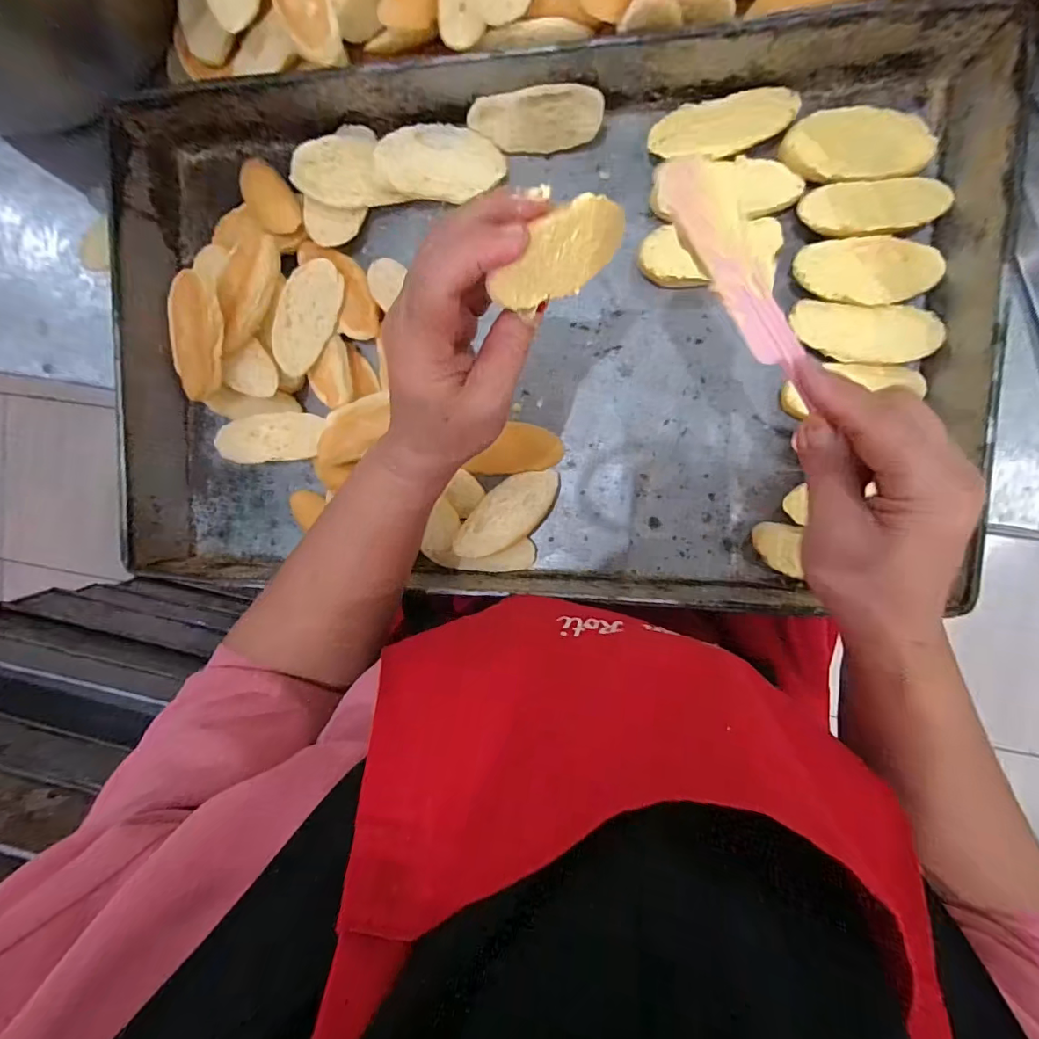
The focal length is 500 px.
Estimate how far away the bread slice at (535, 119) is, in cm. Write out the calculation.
Edges: (467, 126), (604, 99)
Real size ≈ 10.1 cm
Size in the image = √((604 - 467)² + (126 - 99)²) = 140 px
Distance from the camera = focal length × real size / size in the image = 500 × 10.1 / 140 = 36.1 cm
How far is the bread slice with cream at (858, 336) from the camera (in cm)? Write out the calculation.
Edges: (790, 325), (945, 334)
Real size ≈ 10.8 cm
Size in the image = √((945 - 790)² + (334 - 325)²) = 155 px
Distance from the camera = focal length × real size / size in the image = 500 × 10.8 / 155 = 34.8 cm
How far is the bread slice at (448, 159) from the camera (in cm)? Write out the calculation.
Edges: (373, 155), (506, 171)
Real size ≈ 10.1 cm
Size in the image = √((506 - 373)² + (171 - 155)²) = 134 px
Distance from the camera = focal length × real size / size in the image = 500 × 10.1 / 134 = 37.7 cm
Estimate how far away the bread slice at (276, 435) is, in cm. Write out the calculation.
Edges: (213, 442), (322, 433)
Real size ≈ 8.8 cm
Size in the image = √((322 - 213)² + (442 - 433)²) = 109 px
Distance from the camera = focal length × real size / size in the image = 500 × 8.8 / 109 = 40.4 cm
